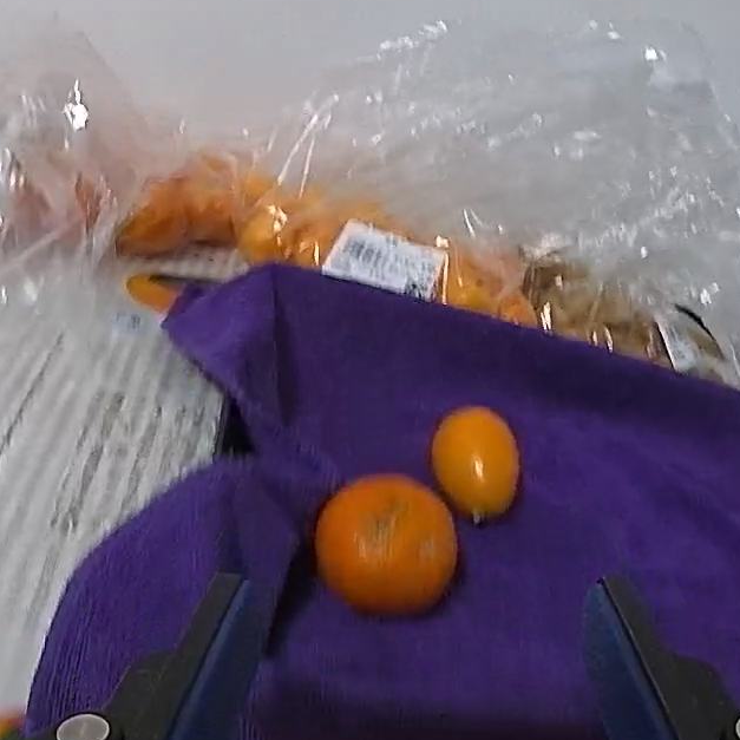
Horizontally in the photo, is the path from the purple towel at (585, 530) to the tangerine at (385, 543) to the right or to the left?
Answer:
left
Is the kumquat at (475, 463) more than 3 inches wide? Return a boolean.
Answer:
False
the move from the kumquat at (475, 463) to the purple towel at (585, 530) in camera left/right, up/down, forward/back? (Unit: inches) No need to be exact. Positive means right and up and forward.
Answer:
(2, -1, 1)
